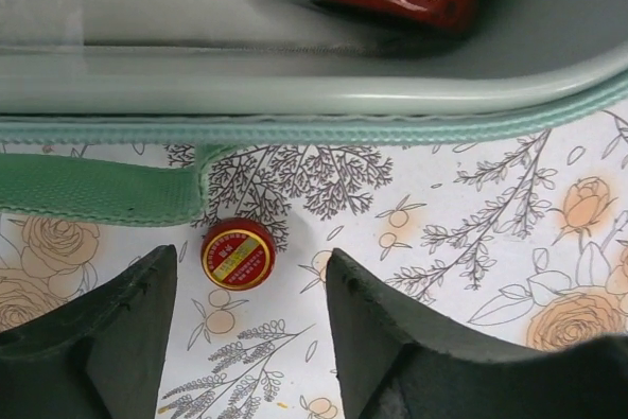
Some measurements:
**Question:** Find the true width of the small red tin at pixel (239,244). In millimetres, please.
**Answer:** 25 mm.

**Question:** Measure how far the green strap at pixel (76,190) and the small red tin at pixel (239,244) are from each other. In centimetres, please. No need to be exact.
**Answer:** 7 cm.

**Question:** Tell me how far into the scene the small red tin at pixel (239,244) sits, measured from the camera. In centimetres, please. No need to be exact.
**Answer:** 16 cm.

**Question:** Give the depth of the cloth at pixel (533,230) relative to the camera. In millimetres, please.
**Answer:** 165 mm.

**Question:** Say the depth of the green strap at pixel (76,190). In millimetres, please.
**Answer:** 96 mm.

